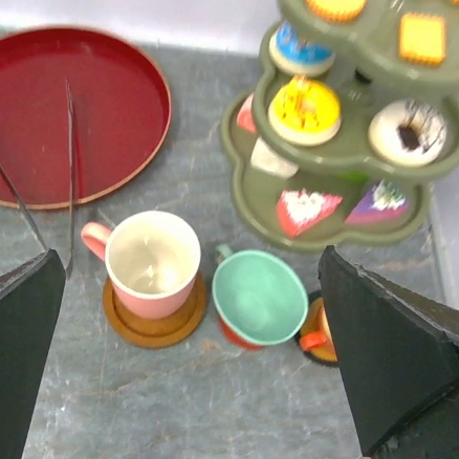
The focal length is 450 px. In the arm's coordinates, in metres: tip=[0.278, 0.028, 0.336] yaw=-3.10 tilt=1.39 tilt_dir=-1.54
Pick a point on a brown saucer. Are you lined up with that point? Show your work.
Brown saucer: pixel (157, 327)
Spot straight below the gripper: (173, 392)
Error right in the image ≈ -0.018 m
Error up in the image ≈ 0.060 m
Image right, in the arm's axes = (cos(yaw), sin(yaw)) = (cos(-3.10), sin(-3.10)) = (-0.999, -0.042)
Image up, in the arm's axes = (-sin(yaw), cos(yaw)) = (0.042, -0.999)
Move = error right · image right + error up · image up = -0.018 · (-0.999, -0.042) + 0.060 · (0.042, -0.999) = (0.021, -0.059) m
Goal = tip + move = (0.278, 0.028) + (0.021, -0.059) = (0.299, -0.031) m
Length of the move = √(0.021² + (-0.059)²) = 0.063 m
Lined up (within 0.02 m)? 0.063 ≥ 0.02, so no
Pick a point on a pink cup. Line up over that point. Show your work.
Pink cup: pixel (152, 263)
Spot straight below the gripper: (173, 392)
Error right in the image ≈ -0.025 m
Error up in the image ≈ 0.119 m
Image right, in the arm's axes = (cos(yaw), sin(yaw)) = (cos(-3.10), sin(-3.10)) = (-0.999, -0.042)
Image up, in the arm's axes = (-sin(yaw), cos(yaw)) = (0.042, -0.999)
Move = error right · image right + error up · image up = -0.025 · (-0.999, -0.042) + 0.119 · (0.042, -0.999) = (0.030, -0.118) m
Goal = tip + move = (0.278, 0.028) + (0.030, -0.118) = (0.308, -0.090) m
Length of the move = √(0.030² + (-0.118)²) = 0.122 m
Already lined up (within 0.02 m)? 0.122 ≥ 0.02, so no
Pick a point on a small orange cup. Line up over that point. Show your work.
Small orange cup: pixel (312, 337)
Spot straight below the gripper: (173, 392)
Error right in the image ≈ 0.130 m
Error up in the image ≈ 0.043 m
Image right, in the arm's axes = (cos(yaw), sin(yaw)) = (cos(-3.10), sin(-3.10)) = (-0.999, -0.042)
Image up, in the arm's axes = (-sin(yaw), cos(yaw)) = (0.042, -0.999)
Move = error right · image right + error up · image up = 0.130 · (-0.999, -0.042) + 0.043 · (0.042, -0.999) = (-0.128, -0.048) m
Goal = tip + move = (0.278, 0.028) + (-0.128, -0.048) = (0.150, -0.020) m
Length of the move = √((-0.128)² + (-0.048)²) = 0.137 m
Already lined up (within 0.02 m)? 0.137 ≥ 0.02, so no
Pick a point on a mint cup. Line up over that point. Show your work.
Mint cup: pixel (261, 297)
Spot straight below the gripper: (173, 392)
Error right in the image ≈ 0.092 m
Error up in the image ≈ 0.094 m
Image right, in the arm's axes = (cos(yaw), sin(yaw)) = (cos(-3.10), sin(-3.10)) = (-0.999, -0.042)
Image up, in the arm's axes = (-sin(yaw), cos(yaw)) = (0.042, -0.999)
Move = error right · image right + error up · image up = 0.092 · (-0.999, -0.042) + 0.094 · (0.042, -0.999) = (-0.088, -0.098) m
Goal = tip + move = (0.278, 0.028) + (-0.088, -0.098) = (0.190, -0.070) m
Length of the move = √((-0.088)² + (-0.098)²) = 0.132 m
Already lined up (within 0.02 m)? 0.132 ≥ 0.02, so no
